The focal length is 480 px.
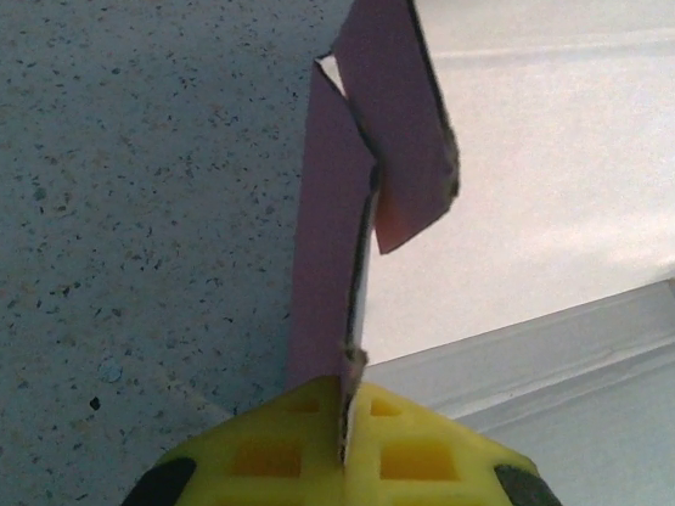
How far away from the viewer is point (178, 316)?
0.566ft

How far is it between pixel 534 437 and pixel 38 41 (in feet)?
0.840

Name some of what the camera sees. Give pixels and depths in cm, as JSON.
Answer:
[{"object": "paper box", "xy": [555, 191], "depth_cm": 15.6}]

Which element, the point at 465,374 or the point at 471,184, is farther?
the point at 465,374

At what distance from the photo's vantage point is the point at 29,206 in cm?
17.2

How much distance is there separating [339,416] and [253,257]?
121mm

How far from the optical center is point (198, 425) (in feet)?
0.534

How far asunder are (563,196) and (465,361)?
0.072 meters

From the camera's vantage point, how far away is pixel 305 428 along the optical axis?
0.238 feet

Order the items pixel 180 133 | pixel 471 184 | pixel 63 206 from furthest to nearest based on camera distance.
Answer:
pixel 180 133 > pixel 63 206 > pixel 471 184

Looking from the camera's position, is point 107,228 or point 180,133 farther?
point 180,133

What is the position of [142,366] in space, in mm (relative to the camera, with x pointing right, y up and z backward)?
(-67, -39, -164)

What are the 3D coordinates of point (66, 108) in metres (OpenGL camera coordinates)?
(-0.110, 0.058, -0.188)

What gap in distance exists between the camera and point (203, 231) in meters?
0.185

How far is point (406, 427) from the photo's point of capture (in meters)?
0.073

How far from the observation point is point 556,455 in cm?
18.1

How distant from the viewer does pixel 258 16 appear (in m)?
0.227

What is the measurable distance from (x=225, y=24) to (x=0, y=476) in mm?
198
